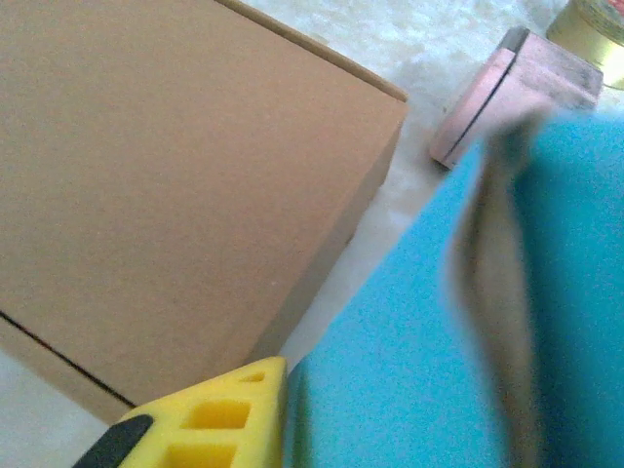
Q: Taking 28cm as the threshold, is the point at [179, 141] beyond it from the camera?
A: No
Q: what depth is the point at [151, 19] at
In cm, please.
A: Around 14.8cm
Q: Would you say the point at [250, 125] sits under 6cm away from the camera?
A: No
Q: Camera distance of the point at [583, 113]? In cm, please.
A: Around 17.6cm
